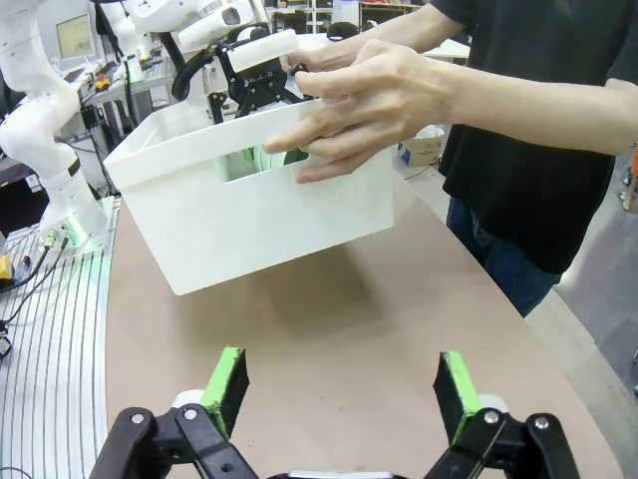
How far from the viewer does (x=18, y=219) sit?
1896mm

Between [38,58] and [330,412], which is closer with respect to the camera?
[330,412]

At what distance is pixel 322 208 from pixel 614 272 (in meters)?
2.334

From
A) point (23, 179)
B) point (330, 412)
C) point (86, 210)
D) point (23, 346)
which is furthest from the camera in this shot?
point (23, 179)

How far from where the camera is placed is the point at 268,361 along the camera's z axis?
0.442m

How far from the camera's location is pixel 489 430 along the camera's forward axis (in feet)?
0.267

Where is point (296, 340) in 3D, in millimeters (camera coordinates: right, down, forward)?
(-29, 119, 466)

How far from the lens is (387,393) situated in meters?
0.407

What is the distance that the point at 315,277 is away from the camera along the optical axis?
0.543 m

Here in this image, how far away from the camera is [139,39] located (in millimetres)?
1999

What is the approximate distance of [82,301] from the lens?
0.686 meters

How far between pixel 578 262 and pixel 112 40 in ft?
11.040

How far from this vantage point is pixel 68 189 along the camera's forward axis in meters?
0.733

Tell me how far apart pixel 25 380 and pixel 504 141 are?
103.7cm

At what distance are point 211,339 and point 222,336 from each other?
0.053ft

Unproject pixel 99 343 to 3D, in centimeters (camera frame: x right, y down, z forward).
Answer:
(-44.4, 18.6, 61.1)

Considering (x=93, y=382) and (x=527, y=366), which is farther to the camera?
(x=93, y=382)

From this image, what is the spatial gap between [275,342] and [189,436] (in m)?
0.385

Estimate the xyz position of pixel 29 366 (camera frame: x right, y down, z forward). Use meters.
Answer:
(-0.620, 0.246, 0.554)

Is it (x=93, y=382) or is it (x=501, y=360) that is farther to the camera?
(x=93, y=382)

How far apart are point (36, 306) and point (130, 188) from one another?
2.187ft

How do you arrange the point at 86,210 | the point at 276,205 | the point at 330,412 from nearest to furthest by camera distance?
the point at 276,205
the point at 330,412
the point at 86,210

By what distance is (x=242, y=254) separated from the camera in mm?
374
